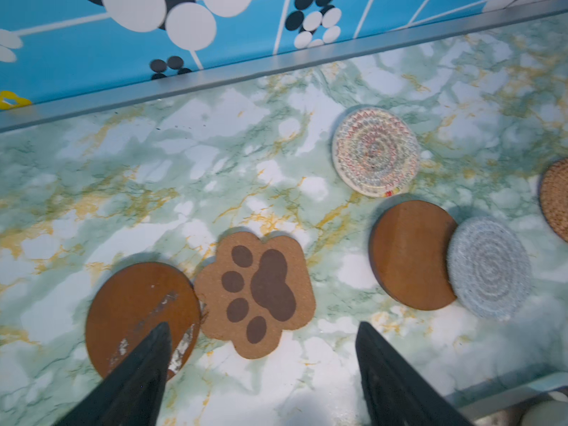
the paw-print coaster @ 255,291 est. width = 11.2 cm
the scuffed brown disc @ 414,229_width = 8.6 cm
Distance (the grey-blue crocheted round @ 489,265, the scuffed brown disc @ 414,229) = 8.8 cm
